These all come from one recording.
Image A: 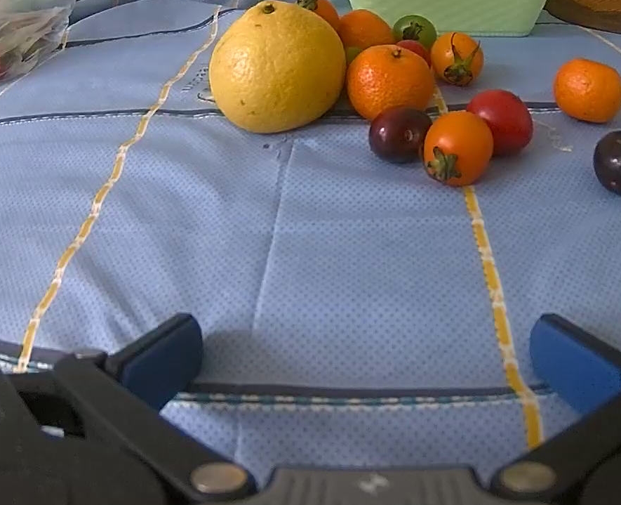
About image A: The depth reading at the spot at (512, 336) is 0.147 m.
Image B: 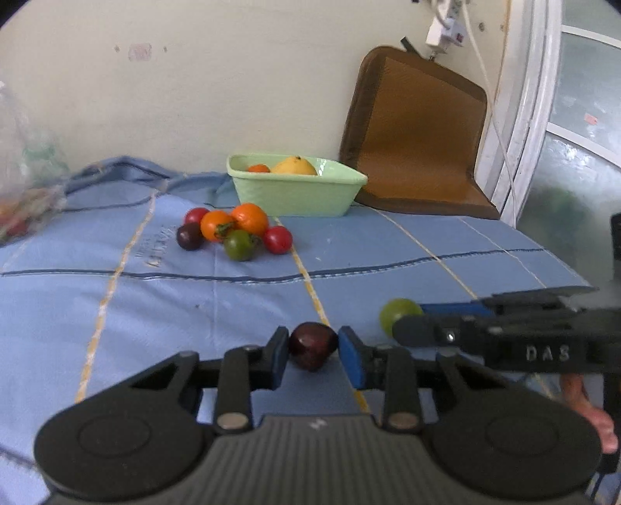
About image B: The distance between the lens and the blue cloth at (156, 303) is 0.178 m.
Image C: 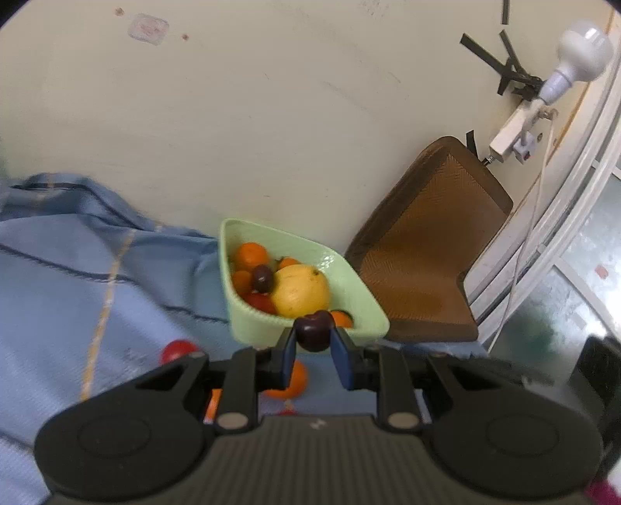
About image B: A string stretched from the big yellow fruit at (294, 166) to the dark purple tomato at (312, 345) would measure 0.267 m.
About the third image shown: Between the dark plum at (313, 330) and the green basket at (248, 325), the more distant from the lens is the green basket.
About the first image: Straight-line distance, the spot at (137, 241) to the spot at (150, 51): 0.223 m.
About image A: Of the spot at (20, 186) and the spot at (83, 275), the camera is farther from the spot at (20, 186).
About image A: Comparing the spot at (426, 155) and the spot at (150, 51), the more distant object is the spot at (150, 51).
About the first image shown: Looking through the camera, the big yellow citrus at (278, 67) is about 0.216 m away.
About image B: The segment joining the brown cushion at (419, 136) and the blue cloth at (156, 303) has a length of 0.528 m.
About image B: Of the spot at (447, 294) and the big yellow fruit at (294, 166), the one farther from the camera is the big yellow fruit at (294, 166).
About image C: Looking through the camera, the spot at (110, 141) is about 0.213 m away.
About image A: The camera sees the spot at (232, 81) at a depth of 0.222 m.
